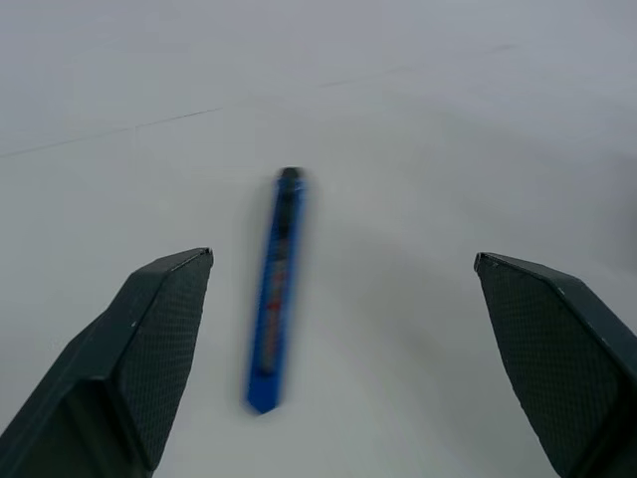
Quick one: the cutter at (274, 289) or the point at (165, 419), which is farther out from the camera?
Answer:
The cutter at (274, 289).
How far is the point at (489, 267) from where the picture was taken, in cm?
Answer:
10 cm.
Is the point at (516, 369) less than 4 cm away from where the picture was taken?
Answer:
No.
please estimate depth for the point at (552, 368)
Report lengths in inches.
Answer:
3 in.
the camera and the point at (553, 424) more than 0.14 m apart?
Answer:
No.
